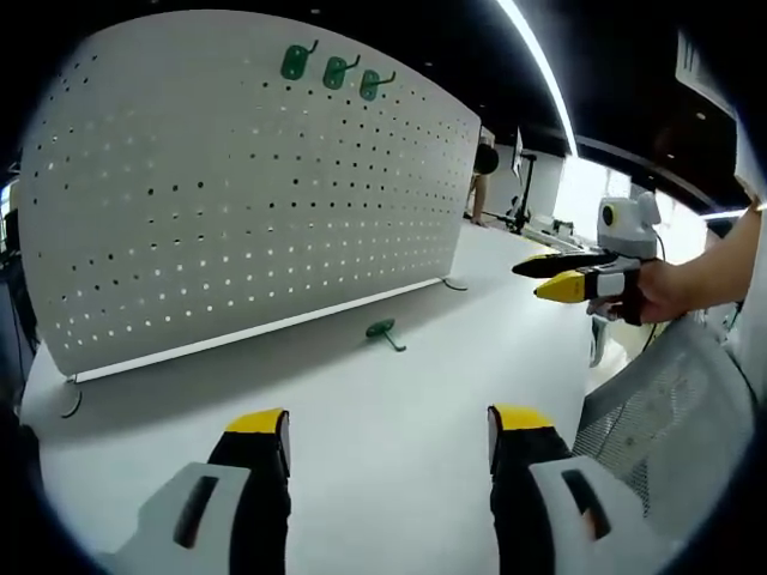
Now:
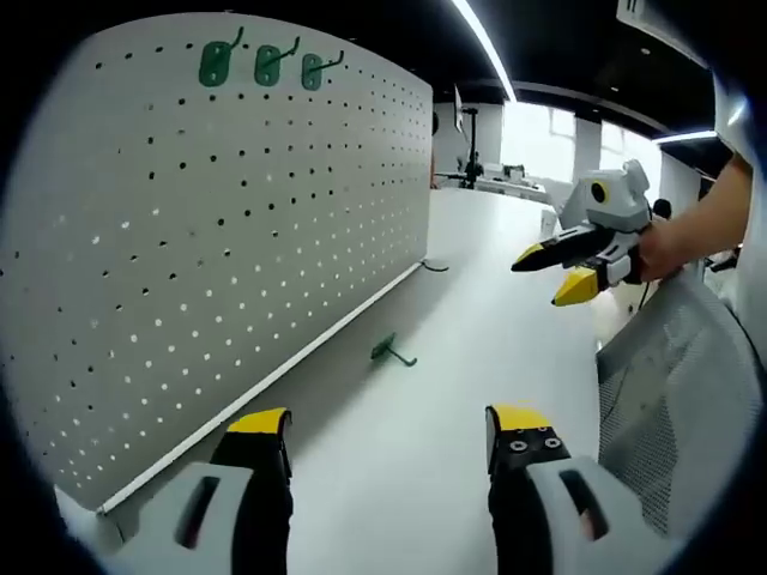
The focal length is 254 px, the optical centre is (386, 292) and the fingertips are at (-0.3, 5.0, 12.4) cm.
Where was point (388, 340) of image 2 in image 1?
[386, 325]
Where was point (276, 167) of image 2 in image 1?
[326, 153]
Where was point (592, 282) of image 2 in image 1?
[578, 284]
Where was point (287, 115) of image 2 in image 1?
[343, 115]
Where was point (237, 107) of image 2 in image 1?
[306, 99]
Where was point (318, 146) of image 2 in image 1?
[364, 146]
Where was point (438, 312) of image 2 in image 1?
[444, 319]
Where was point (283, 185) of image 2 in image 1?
[329, 169]
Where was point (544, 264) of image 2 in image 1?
[544, 274]
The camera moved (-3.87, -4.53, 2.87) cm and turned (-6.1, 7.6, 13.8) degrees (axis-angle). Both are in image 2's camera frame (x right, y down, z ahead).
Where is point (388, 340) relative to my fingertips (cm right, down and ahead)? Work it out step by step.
Match in image 1: (386, 325)
Lens distortion: small
Without the rotation = (386, 325) rotated by (6.1, -7.6, -13.8) degrees = (357, 301)
Shift in y = 301 - 340 = -39 px
Pixels from centre = 301 - 292 = 9 px
Depth = (focal length * move down - pixels from centre * move ahead) / shift = (254 * (-4.53) - 9 * 2.87) / (-39) = (-1150.62 - 25.83) / (-39) = -1176.45 / (-39) = 30.2 cm
Right of the camera = (x - centre x) * depth / focal length = (388 - 386) * 30.2 / 254 = 0.2 cm
Down from the camera = (y - centre y) * depth / focal length = (340 - 292) * 30.2 / 254 = 5.7 cm
Offset = (right, down, depth) - fingertips = (0.2, 5.7, 30.2) - (-0.3, 5.0, 12.4) = (0.5, 0.7, 17.8) cm
If I closed now, would that point be between the fingertips? no
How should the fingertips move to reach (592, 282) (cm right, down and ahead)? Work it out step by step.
Match in image 1: (578, 284)
Lens distortion: too large to triangulate
Estimated depth: about 17.0 cm
Right of the camera: about 18.3 cm
Down from the camera: about -0.9 cm
Offset = (right, down, depth) - fingertips = (18.3, -0.9, 17.0) - (-0.3, 5.0, 12.4) = (18.6, -5.9, 4.6) cm
If I closed now, would that point be between the fingertips? no
